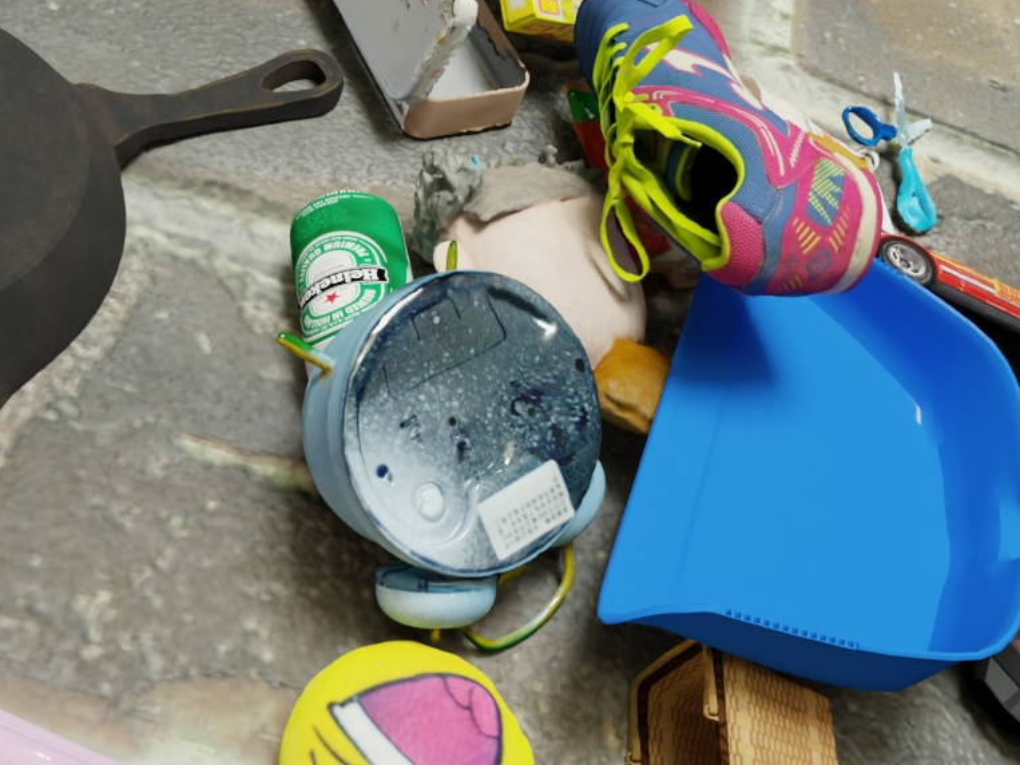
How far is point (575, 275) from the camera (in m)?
0.539
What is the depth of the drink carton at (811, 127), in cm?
71.1
